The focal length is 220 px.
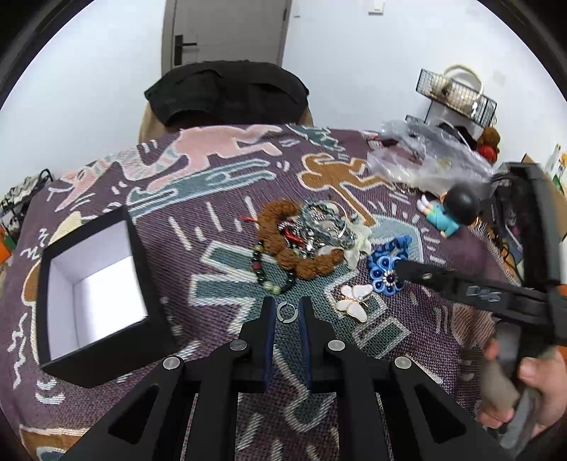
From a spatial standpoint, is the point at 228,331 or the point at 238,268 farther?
the point at 238,268

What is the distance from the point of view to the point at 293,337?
15.7 cm

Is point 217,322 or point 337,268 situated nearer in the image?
point 217,322

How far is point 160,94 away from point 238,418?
0.636 m

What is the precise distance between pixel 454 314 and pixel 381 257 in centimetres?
11.3

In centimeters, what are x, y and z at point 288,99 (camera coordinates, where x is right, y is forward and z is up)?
(0.9, 51.3, 41.3)

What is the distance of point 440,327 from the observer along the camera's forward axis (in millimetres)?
168

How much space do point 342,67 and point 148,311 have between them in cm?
128.8

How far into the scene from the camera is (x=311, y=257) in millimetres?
202

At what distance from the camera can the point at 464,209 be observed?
224mm

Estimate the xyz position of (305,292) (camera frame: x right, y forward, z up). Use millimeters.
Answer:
(17, 186, -40)

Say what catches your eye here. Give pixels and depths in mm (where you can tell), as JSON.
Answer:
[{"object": "woven cloth", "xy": [220, 198], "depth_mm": 256}, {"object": "small silver ring", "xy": [286, 312]}]

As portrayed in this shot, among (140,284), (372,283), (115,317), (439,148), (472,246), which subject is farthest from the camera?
(439,148)

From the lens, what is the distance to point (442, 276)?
124 millimetres

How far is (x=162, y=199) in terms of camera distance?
0.243 metres

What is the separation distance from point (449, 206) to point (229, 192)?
308 mm

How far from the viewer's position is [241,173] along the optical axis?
0.975 feet

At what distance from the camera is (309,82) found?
110.0 centimetres
